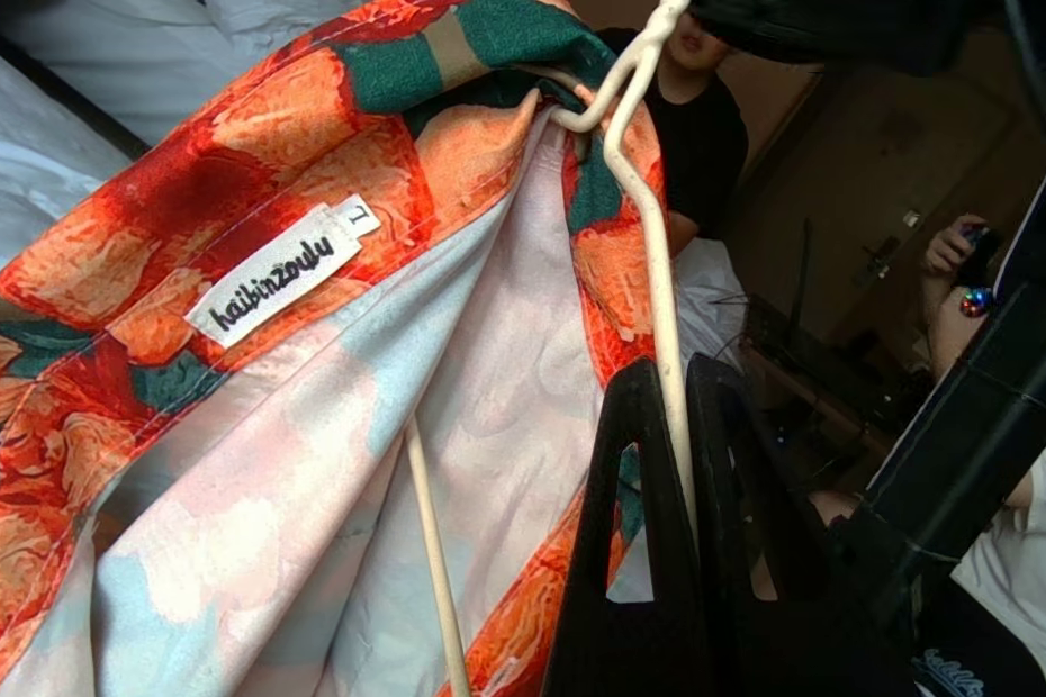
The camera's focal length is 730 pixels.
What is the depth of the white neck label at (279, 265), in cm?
17.1
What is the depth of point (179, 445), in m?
0.206
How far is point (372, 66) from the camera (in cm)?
15.9
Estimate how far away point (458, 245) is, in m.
0.182
